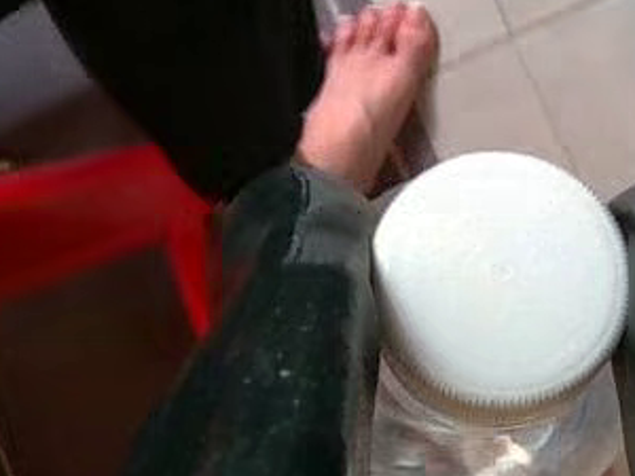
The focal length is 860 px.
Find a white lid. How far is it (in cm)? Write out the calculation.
Position in the image: (498, 254)
Endpoints: (489, 152), (515, 415)
Size in the image = √((515 - 489)² + (415 - 152)²) = 264 px
Actual size ≈ 2.7 cm
Distance = focal length · actual size / size in the image = 860 · 2.7 / 264 = 8.8 cm
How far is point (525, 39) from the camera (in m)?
0.653
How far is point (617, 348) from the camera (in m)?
0.090
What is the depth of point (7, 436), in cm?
77.2
